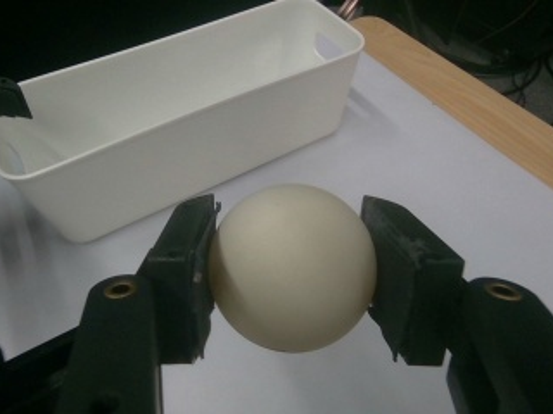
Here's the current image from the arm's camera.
<question>Please tell me the depth of the surface at [11, 245] as seen from the camera. Report lengths in mm. No need to be exact.</question>
<answer>About 292 millimeters.</answer>
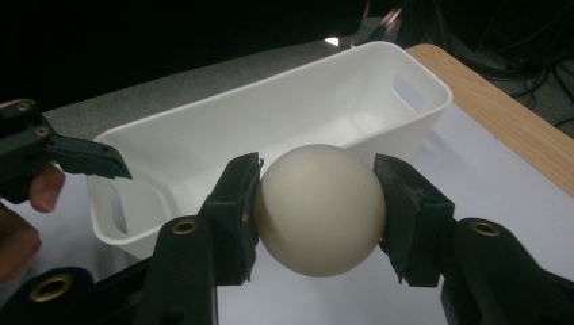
<question>Please tell me the depth of the surface at [153, 125] as seen from the camera. Report lengths in mm. No need to be exact.</question>
<answer>About 234 millimeters.</answer>
